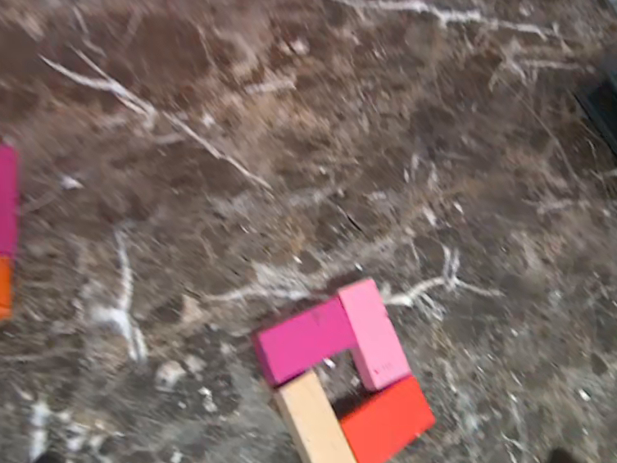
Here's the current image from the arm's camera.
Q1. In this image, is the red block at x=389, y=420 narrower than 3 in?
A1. Yes

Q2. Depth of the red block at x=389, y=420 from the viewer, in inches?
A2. 13.1 in or so.

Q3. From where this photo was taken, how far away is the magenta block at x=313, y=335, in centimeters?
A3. Looks like 33.8 cm.

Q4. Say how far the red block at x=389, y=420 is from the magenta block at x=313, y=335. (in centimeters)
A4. I'd say 6.6 cm.

